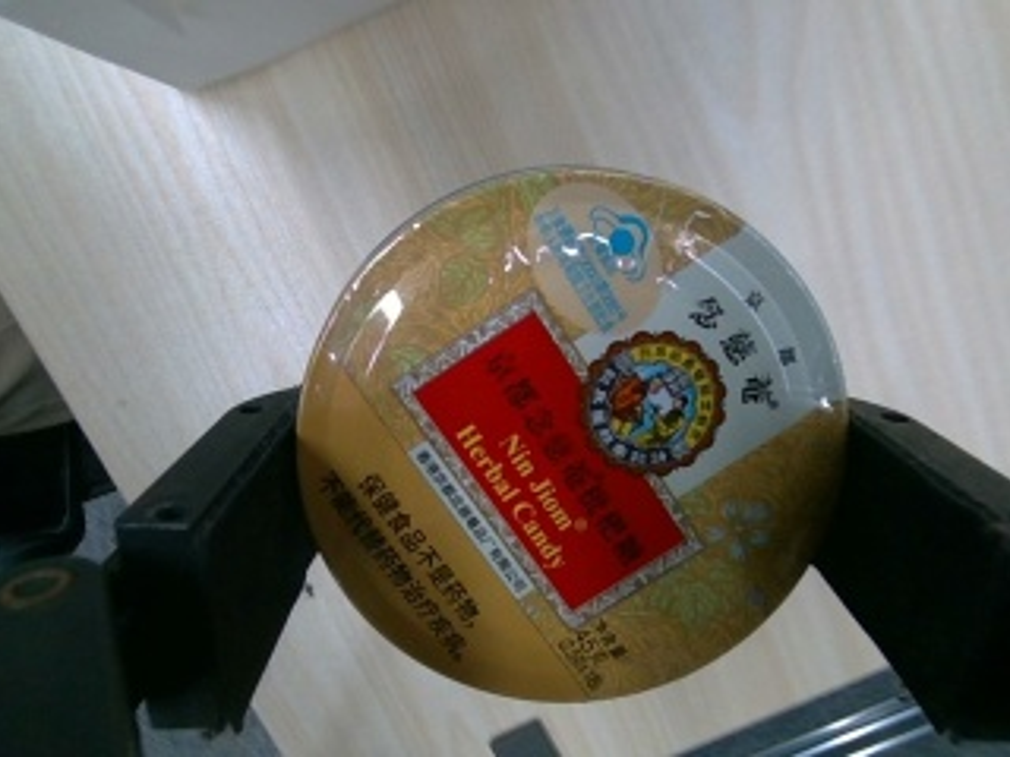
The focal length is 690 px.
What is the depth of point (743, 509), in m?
0.085
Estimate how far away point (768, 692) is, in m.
0.271
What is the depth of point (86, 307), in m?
0.218
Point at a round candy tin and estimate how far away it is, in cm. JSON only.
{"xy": [572, 417], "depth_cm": 8.1}
